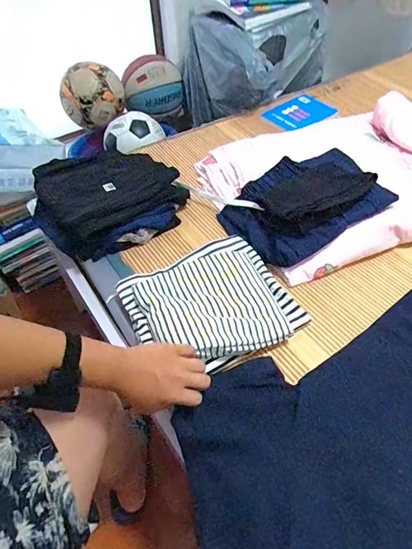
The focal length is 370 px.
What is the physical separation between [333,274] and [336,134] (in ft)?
1.447

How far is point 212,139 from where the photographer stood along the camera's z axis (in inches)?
42.19

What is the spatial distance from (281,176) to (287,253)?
199 millimetres

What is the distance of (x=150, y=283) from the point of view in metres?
0.671

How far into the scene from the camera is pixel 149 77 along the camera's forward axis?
1282 mm

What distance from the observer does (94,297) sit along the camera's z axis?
78.4cm

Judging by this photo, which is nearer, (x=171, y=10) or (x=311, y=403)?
(x=311, y=403)

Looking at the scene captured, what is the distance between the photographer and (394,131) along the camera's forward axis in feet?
3.088

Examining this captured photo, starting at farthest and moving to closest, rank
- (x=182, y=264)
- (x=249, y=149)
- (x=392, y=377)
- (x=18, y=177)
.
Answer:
1. (x=18, y=177)
2. (x=249, y=149)
3. (x=182, y=264)
4. (x=392, y=377)

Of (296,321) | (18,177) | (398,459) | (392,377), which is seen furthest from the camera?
(18,177)

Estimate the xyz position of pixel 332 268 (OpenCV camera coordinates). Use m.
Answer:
(0.242, -0.011, 0.718)

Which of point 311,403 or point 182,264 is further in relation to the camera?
point 182,264

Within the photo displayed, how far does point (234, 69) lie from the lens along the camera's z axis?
44.47 inches

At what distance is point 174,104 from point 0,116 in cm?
56.1

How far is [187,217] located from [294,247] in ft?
0.848

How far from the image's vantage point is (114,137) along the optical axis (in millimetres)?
1126

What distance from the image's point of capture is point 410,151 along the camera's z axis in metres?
0.914

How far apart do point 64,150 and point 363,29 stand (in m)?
1.451

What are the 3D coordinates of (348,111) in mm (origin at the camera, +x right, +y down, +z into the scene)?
(439, -502, 1149)

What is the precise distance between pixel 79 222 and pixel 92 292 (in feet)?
0.490

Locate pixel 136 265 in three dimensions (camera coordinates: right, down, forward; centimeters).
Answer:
(-14.1, -1.7, 75.6)

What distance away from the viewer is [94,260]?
2.505 ft

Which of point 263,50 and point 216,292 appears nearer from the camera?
point 216,292
